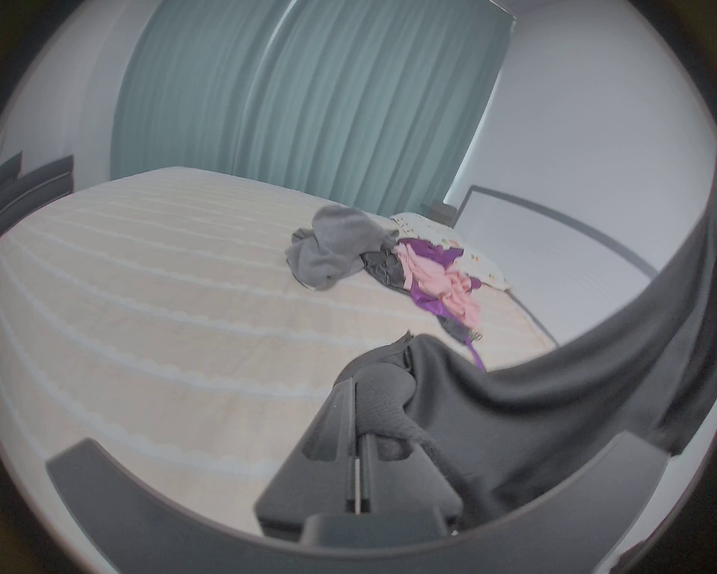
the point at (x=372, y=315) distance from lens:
33.5cm
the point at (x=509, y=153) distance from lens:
84.5cm
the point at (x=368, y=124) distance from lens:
113.0cm
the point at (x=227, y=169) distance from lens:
118.5cm
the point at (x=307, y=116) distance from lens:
106.1cm
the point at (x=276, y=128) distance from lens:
108.1cm
